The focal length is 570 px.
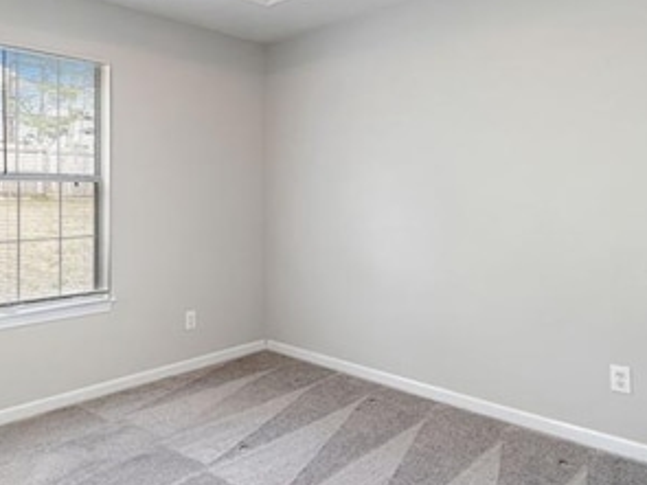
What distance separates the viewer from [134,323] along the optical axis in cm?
349

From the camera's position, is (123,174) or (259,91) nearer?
(123,174)

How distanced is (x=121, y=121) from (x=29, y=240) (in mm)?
887

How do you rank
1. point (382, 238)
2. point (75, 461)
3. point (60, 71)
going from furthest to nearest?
point (382, 238), point (60, 71), point (75, 461)

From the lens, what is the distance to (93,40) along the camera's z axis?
10.2 ft

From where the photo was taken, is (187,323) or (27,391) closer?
(27,391)

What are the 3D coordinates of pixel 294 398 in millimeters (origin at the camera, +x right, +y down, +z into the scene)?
(-199, 906, 3455)

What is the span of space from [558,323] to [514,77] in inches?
50.4

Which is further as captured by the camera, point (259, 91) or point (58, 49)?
point (259, 91)

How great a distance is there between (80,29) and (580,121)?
107 inches

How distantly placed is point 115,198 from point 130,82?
73 centimetres

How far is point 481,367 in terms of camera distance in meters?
3.33

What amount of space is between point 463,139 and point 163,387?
2.33m

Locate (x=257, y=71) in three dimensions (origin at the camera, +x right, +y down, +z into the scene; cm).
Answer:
(-52, -130, 414)

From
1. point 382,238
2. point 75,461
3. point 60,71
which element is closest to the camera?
point 75,461

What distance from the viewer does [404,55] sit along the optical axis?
3.44m

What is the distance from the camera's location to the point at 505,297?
10.5ft

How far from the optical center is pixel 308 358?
4.13 metres

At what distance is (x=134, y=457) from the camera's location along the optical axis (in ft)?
8.65

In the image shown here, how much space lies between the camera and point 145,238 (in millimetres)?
3518

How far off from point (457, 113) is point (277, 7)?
1248 mm

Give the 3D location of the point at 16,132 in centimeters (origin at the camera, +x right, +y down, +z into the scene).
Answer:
(-170, -61, 289)

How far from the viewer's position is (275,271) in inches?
169
